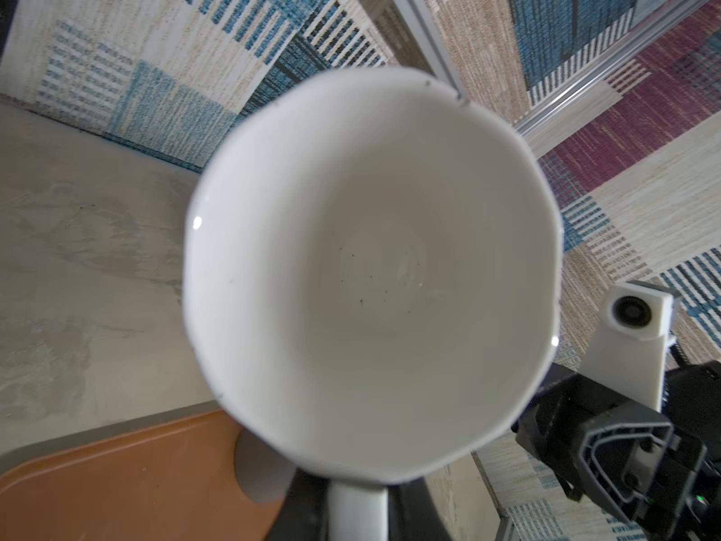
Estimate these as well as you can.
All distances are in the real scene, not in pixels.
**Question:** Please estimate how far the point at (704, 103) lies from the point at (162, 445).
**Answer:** roughly 39.1 inches

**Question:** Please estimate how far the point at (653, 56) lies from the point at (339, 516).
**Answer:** roughly 37.5 inches

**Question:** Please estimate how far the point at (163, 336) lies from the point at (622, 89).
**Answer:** roughly 37.4 inches

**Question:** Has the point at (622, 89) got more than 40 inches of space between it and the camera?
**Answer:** no

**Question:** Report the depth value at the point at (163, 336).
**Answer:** 12.9 inches.

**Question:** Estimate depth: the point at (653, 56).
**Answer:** Approximately 24.1 inches.

